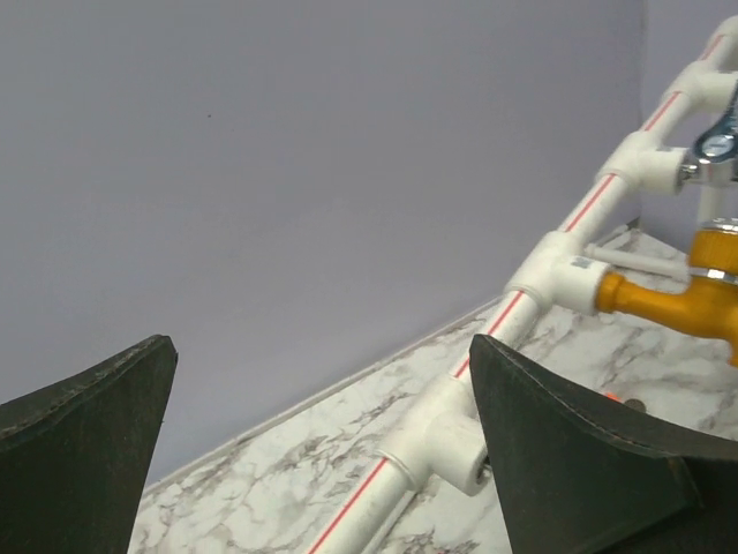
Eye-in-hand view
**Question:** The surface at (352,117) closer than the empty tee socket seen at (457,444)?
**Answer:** nope

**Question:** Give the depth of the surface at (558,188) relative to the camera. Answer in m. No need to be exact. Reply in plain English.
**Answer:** From the viewpoint of this photo, the surface at (558,188) is 0.84 metres away.

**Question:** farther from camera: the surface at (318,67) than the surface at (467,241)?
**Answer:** nope

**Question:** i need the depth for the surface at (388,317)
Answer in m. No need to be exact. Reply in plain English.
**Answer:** Seen from the camera, the surface at (388,317) lies at a depth of 0.83 metres.

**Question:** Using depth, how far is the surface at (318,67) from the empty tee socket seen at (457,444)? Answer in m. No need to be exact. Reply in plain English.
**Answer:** The surface at (318,67) and the empty tee socket seen at (457,444) sit about 0.47 metres from each other.

